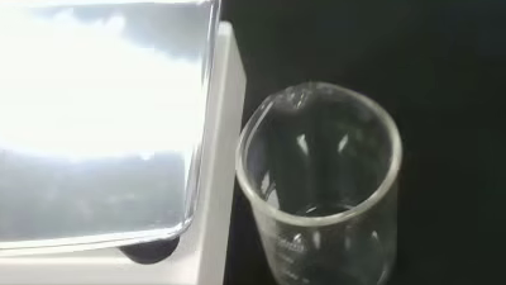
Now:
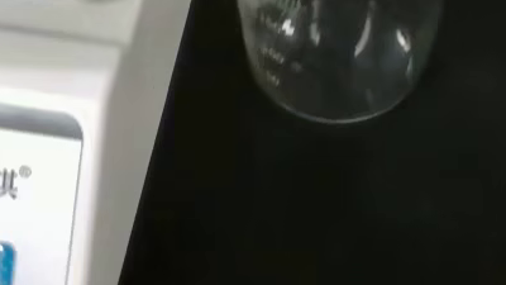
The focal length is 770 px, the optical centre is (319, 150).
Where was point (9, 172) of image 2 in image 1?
out of view
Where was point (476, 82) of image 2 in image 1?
[433, 267]
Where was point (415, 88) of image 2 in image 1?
[391, 277]
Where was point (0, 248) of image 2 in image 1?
out of view
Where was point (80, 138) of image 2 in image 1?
out of view
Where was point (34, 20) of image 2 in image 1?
[136, 281]
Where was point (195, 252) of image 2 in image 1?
out of view
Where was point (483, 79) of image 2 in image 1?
[438, 264]
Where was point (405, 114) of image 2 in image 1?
out of view
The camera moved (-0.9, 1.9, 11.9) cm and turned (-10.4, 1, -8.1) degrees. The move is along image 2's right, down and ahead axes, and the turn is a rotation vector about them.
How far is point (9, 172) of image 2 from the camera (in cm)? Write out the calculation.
Same point in image 1: out of view, so can't triangulate
Estimated depth ≈ 20.7 cm
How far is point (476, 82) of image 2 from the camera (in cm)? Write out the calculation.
Same point in image 1: (433, 267)
Lens distortion: small
Without the rotation = (433, 267) rotated by (10.4, -1, 8.1) degrees = (410, 140)
Shift in x = 410 − 476 = -66 px
Pixels from centre = 410 − 319 = 91 px
Depth = (focal length × move right − pixels from centre × move ahead) / shift = (770 × (-0.9) − 91 × 11.9) / (-66) = (-693 − 1082.9) / (-66) = -1775.9 / (-66) = 26.9 cm
